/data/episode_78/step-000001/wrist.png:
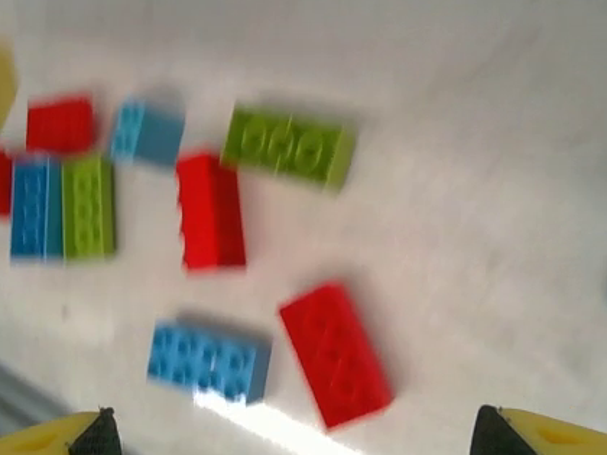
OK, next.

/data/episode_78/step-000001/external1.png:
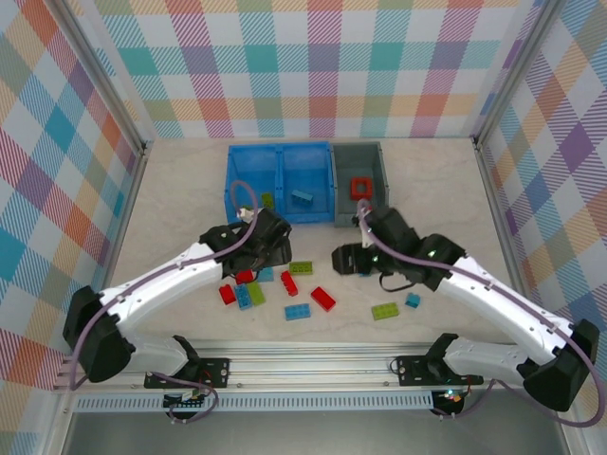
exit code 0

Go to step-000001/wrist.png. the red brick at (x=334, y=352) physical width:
3.6 cm
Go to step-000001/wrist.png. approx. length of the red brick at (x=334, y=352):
6.3 cm
